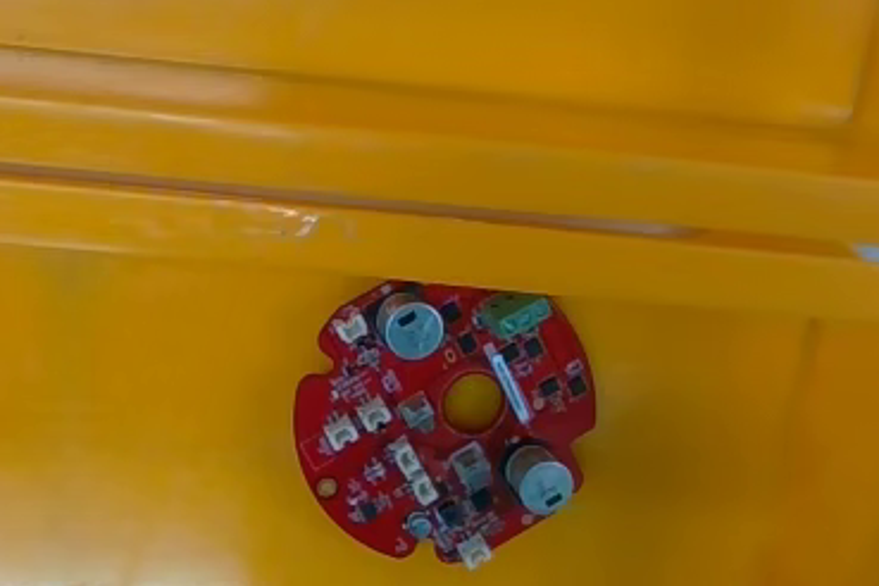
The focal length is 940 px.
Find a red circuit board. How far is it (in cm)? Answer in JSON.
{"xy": [351, 432], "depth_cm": 27.2}
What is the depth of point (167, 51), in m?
0.258
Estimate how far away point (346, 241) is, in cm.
20.7
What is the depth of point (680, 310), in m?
0.282
